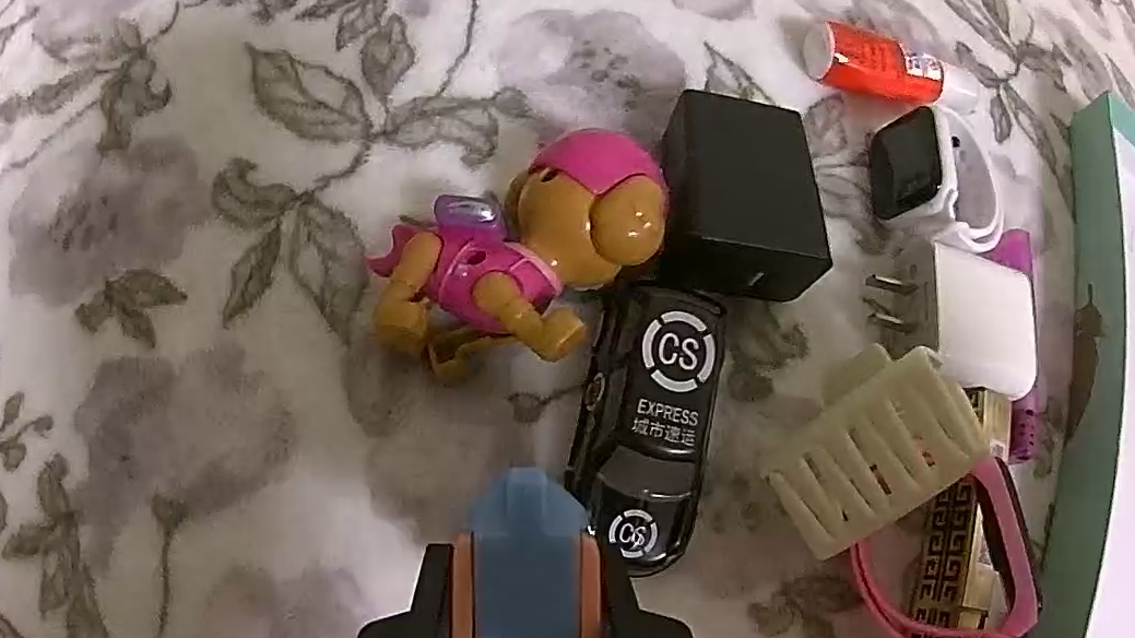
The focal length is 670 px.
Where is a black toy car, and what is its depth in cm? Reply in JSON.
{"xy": [653, 424], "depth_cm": 14.8}
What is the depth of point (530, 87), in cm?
19.3
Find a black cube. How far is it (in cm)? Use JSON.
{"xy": [745, 193], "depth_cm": 15.9}
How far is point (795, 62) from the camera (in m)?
0.20
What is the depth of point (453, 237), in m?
0.16
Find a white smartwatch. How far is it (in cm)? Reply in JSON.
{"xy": [937, 173], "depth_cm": 16.5}
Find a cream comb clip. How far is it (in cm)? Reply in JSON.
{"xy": [872, 450], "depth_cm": 13.5}
